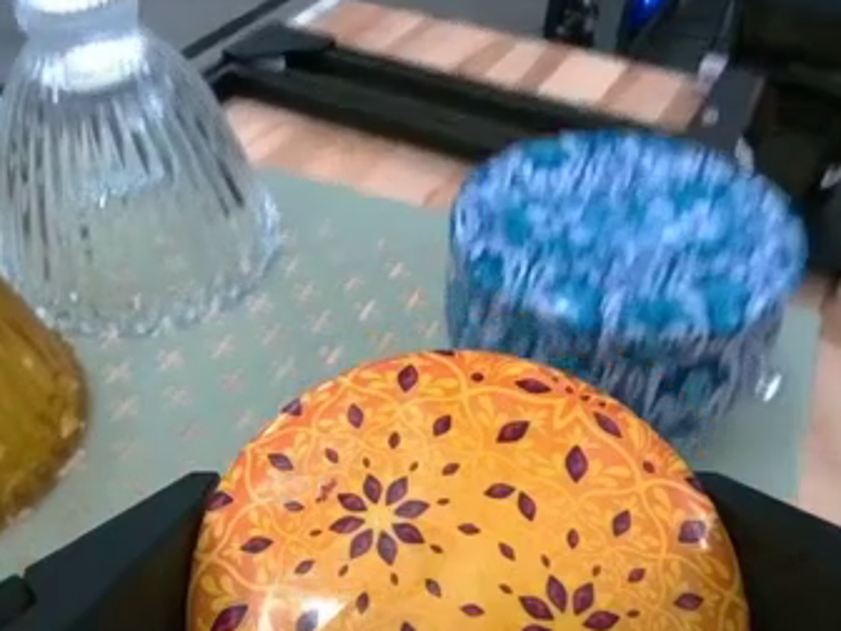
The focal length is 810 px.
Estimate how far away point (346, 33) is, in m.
0.668
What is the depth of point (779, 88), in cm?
40.2
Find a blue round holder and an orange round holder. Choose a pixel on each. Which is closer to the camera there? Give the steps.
Blue round holder: pixel (626, 271), depth ≈ 15.0 cm
Orange round holder: pixel (466, 579), depth ≈ 9.2 cm
Compare the depths: 9.2 < 15.0
Closer: orange round holder
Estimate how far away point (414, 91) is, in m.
0.570
